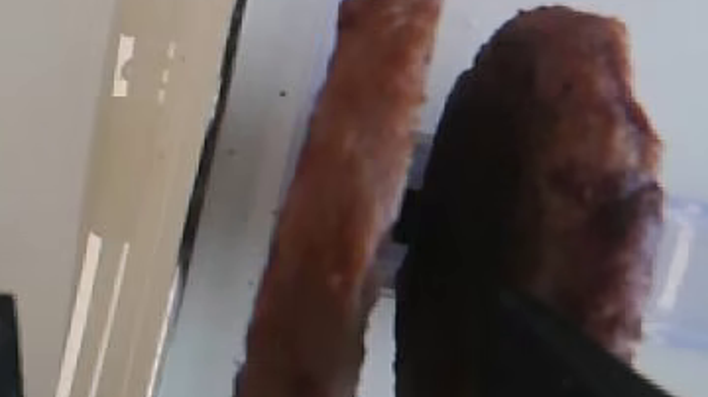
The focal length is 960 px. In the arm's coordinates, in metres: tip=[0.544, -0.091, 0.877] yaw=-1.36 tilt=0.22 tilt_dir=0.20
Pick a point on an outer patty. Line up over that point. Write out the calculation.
Outer patty: at (319, 287)
Where the gripper would land: (250, 350)
Offset right in the image ≈ 0.009 m
Offset up in the image ≈ 0.009 m
Image right, in the arm's axes = (cos(yaw), sin(yaw)) = (cos(-1.36), sin(-1.36)) = (0.209, -0.978)
Image up, in the arm's axes = (-sin(yaw), cos(yaw)) = (0.978, 0.209)
Move = offset right × image right + offset up × image up = 0.009 × (0.209, -0.978) + 0.009 × (0.978, 0.209) = (0.011, -0.007) m
Goal = tip + move = (0.544, -0.091) + (0.011, -0.007) = (0.555, -0.098) m
Distance to move = √(0.011² + (-0.007)²) = 0.013 m
Lined up already (within 0.02 m)? 0.013 < 0.02, so yes
